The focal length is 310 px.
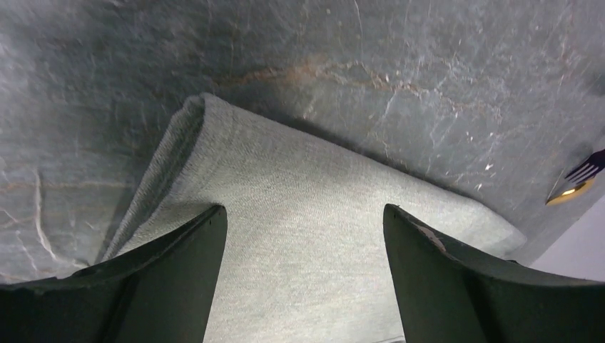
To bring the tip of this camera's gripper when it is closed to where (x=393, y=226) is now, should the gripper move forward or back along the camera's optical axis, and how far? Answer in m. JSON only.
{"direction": "back", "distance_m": 0.019}

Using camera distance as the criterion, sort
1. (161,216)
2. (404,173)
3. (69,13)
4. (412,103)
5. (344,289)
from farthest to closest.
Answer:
(344,289)
(404,173)
(412,103)
(161,216)
(69,13)

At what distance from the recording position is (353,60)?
144 mm

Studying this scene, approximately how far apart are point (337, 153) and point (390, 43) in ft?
0.199

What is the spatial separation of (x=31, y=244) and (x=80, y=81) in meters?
0.071

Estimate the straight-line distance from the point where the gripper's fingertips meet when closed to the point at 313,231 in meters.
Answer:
0.058

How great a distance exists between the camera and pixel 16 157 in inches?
4.00

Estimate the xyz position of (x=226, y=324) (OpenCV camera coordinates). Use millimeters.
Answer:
(-58, 108, 218)

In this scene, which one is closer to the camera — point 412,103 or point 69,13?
point 69,13

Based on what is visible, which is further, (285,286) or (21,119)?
(285,286)

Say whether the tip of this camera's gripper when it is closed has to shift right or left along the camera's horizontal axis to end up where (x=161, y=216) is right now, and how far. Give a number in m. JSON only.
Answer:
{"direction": "left", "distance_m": 0.062}

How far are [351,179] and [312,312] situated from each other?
0.153m

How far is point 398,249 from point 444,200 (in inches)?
6.42

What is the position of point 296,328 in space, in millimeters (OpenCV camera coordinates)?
(-10, 141, 279)

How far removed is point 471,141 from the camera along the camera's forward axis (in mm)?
243

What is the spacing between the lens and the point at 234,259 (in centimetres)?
18.1

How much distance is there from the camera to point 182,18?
102 millimetres

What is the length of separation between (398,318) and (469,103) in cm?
31.5

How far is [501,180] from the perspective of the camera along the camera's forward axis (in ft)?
1.061

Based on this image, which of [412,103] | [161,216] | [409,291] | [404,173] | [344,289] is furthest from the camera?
[344,289]

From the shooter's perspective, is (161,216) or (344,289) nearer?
(161,216)

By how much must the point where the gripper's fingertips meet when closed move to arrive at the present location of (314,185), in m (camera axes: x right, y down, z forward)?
(0.006, -0.011, 0.023)

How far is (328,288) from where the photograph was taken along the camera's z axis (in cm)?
26.4

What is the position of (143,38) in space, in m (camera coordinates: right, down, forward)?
(-0.053, -0.044, 0.100)

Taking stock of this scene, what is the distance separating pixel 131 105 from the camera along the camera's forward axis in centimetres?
10.9

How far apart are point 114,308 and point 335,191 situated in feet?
0.449

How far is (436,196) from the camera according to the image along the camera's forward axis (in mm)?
254
